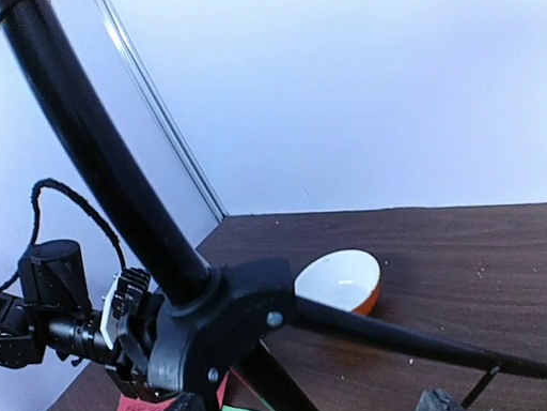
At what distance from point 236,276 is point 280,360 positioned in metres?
0.351

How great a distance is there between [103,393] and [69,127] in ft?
1.964

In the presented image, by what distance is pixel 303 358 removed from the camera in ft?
1.383

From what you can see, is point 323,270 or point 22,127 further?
point 22,127

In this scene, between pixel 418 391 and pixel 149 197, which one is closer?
pixel 149 197

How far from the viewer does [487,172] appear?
468mm

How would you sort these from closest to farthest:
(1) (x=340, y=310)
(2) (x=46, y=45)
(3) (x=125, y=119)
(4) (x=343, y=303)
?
(2) (x=46, y=45), (1) (x=340, y=310), (4) (x=343, y=303), (3) (x=125, y=119)

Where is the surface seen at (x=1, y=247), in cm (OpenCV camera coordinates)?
(-54.2, 7.7, 57.9)

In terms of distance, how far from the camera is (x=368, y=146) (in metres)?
0.579

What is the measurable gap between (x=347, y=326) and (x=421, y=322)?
11.21 inches

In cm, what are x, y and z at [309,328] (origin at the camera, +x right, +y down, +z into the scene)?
(1.4, 5.0, 14.1)

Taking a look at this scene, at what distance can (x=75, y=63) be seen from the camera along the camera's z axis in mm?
102

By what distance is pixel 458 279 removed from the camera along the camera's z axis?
1.323ft

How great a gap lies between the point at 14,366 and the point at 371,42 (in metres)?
0.610

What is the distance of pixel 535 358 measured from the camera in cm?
26.5

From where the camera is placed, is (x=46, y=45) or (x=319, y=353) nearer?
(x=46, y=45)

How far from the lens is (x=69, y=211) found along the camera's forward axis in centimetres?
69.1

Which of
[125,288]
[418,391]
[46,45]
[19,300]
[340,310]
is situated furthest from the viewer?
[19,300]

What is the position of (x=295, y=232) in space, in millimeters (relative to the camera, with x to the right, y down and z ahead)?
(42, 52, 696)

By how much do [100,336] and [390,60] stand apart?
501mm

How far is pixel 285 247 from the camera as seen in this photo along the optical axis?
66.4 cm

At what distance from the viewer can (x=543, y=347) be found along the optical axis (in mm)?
268

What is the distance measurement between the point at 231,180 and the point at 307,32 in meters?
0.422
